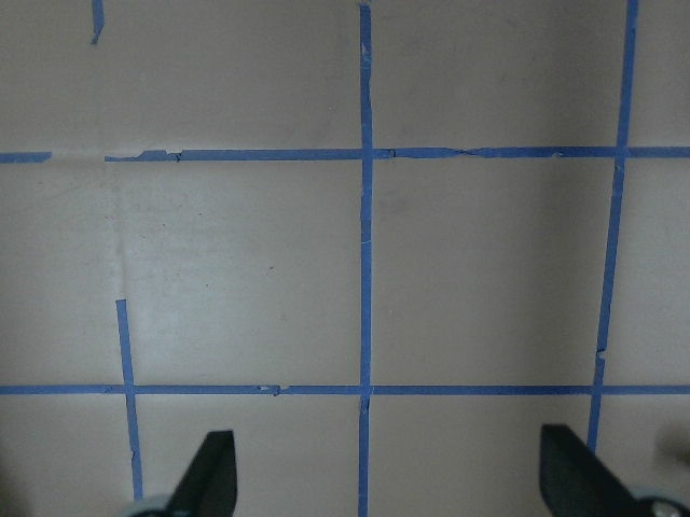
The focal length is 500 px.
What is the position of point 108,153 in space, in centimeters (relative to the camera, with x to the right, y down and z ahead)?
(-22.8, -10.0, 47.8)

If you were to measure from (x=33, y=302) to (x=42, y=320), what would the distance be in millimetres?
20

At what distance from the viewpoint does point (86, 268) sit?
0.500 metres

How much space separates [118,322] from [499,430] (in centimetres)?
41.0

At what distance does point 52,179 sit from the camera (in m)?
0.483

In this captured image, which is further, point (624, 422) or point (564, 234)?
point (624, 422)

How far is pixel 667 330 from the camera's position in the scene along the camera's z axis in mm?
502

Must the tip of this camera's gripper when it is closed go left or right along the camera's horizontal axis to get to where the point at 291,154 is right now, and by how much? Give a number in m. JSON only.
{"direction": "left", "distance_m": 0.064}

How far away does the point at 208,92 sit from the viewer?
1.526ft

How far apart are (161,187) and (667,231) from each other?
1.610 feet

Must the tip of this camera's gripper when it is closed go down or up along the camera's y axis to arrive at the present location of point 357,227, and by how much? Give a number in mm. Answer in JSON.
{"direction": "up", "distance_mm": 88}

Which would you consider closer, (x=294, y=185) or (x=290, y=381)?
(x=294, y=185)

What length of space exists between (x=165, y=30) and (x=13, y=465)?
0.487 meters

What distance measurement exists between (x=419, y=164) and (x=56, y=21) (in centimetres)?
35.9

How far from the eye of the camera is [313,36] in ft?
1.489

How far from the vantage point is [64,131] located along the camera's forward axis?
1.556 ft

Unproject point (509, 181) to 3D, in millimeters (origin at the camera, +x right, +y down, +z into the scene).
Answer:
(154, -73, 476)

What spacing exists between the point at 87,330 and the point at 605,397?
53.6 centimetres

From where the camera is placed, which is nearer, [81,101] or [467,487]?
[81,101]

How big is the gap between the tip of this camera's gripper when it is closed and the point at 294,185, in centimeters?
35.0

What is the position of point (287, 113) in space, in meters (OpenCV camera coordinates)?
(-0.056, -0.135, 0.468)

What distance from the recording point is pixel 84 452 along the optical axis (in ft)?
1.772

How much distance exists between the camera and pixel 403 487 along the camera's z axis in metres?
0.541

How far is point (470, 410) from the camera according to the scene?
522 mm

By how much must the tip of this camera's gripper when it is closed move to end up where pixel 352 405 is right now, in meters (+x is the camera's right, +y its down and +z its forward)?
(-0.007, 0.096, 0.363)
